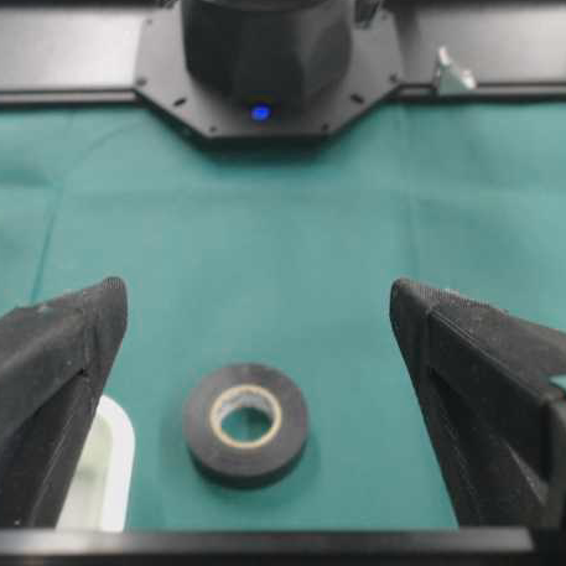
Exceeds 4.5 centimetres in width: the black tape? Answer in JSON.

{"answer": true}

What's the camera depth reading for the black tape, in cm? Round it. Answer in JSON.

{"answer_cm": 40}

